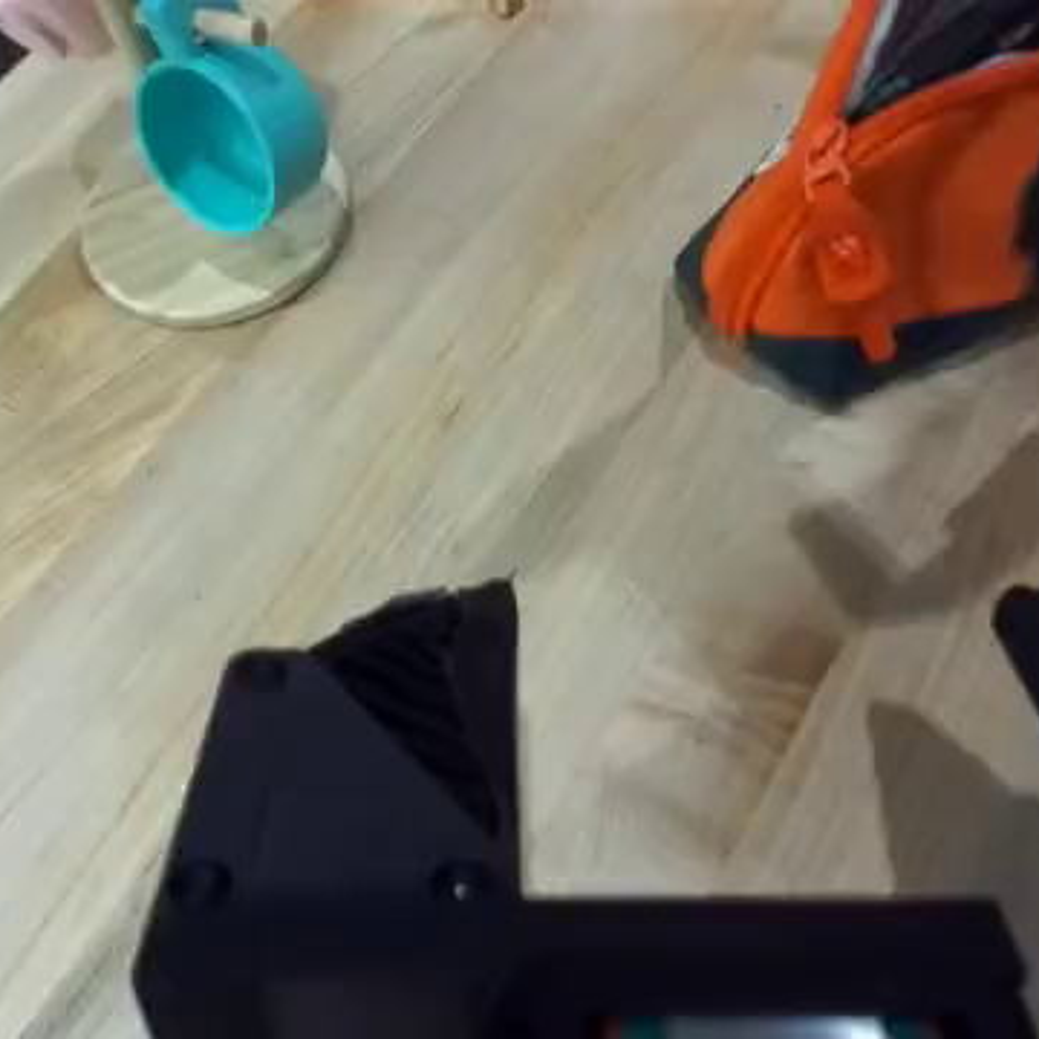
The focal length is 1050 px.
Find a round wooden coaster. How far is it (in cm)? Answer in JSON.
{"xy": [186, 275], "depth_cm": 38.0}
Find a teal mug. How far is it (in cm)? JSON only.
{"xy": [229, 105], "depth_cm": 33.5}
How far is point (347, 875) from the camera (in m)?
0.128
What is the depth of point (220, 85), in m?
0.306
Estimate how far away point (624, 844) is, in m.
0.292
